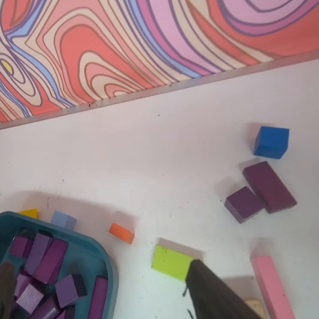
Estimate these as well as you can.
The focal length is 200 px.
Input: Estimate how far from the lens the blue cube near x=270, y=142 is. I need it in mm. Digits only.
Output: 328
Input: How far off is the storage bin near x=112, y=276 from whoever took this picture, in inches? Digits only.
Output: 9.3
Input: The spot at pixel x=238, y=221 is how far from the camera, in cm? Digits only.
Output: 31.2
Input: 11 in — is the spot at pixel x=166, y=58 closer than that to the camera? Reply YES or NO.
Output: NO.
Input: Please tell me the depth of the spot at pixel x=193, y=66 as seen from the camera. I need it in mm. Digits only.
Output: 441
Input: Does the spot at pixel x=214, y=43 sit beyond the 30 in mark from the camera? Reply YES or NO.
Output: NO.
